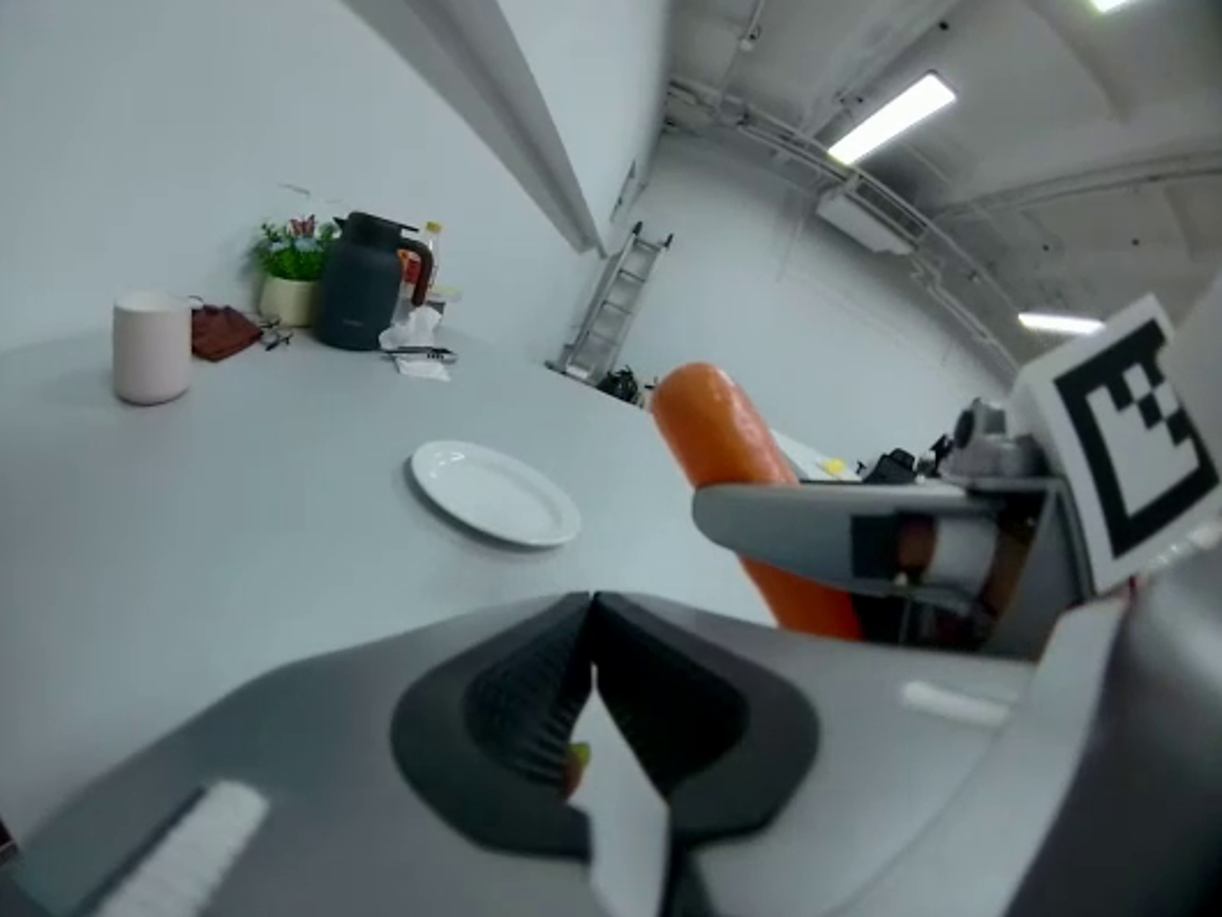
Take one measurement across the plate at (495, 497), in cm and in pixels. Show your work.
Actual size ~ 17.2 cm
Edge pixels: (413, 450), (574, 538)
Size in the image = sqrt((574 - 413)**2 + (538 - 450)**2) = 183 px
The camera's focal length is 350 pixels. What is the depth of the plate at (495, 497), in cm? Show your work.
Depth = focal length * actual size / size in the image = 350 * 17.2 / 183 = 32.9 cm
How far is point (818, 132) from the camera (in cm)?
209.9
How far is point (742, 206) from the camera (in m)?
3.100
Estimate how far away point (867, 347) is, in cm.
325.1
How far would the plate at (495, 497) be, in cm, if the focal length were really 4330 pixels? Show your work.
Depth = focal length * actual size / size in the image = 4330 * 17.2 / 183 = 407.0 cm
